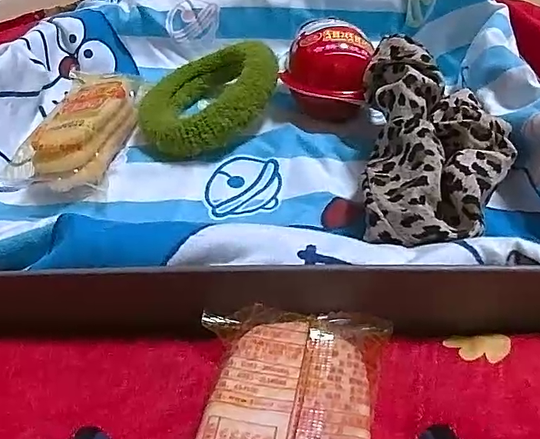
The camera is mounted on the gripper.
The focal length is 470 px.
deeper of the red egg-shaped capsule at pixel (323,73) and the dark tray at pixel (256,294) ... The red egg-shaped capsule.
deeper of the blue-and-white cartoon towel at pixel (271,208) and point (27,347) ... The blue-and-white cartoon towel at pixel (271,208).
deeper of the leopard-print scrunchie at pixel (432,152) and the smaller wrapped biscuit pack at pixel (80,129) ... The smaller wrapped biscuit pack.
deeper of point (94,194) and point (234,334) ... Point (94,194).
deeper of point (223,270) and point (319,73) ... Point (319,73).
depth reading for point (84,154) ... 203 millimeters.
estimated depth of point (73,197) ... 209 millimeters.
